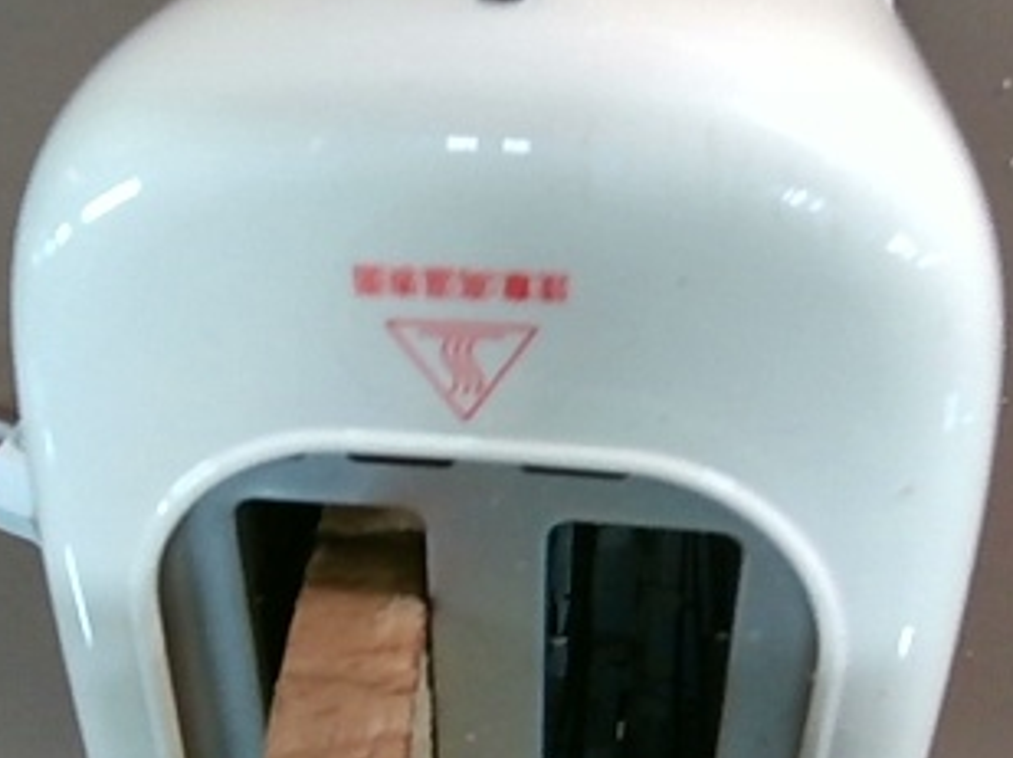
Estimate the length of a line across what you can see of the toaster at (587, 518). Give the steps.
Physical size ≈ 12.3 cm
Edge pixels: (18, 368), (959, 616)
Size in pixels = √((959 − 18)² + (616 − 368)²) = 973 px
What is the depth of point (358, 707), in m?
0.159
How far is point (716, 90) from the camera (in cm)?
13.2
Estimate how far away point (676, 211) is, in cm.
13.4
